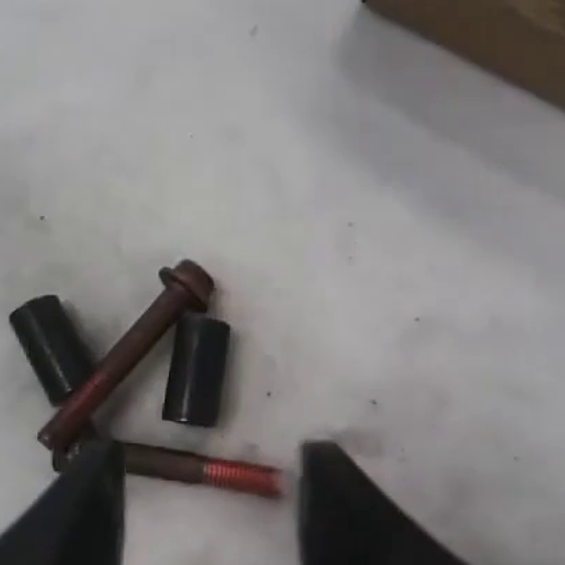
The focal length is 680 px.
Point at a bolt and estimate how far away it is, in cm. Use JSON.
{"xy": [189, 290], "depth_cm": 22.4}
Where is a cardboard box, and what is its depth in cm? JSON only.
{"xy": [544, 45], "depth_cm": 21.8}
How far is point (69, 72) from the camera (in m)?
0.265
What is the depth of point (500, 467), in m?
0.213
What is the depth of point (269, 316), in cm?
23.2
